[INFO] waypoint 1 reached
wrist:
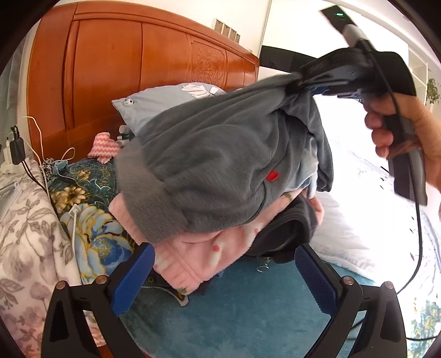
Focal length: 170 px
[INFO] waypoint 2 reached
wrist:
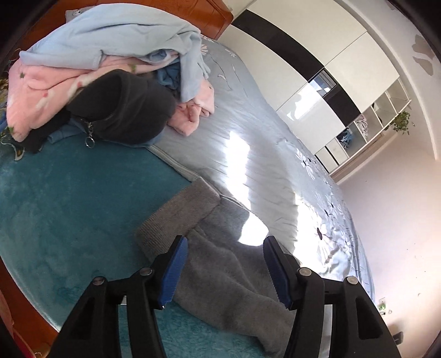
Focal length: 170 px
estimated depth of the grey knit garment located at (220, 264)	19.7 cm
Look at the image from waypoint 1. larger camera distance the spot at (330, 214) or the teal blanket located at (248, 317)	the spot at (330, 214)
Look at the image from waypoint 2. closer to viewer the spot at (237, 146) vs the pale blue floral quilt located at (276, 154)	the spot at (237, 146)
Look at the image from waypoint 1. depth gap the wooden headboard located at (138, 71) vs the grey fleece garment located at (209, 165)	28.3 cm
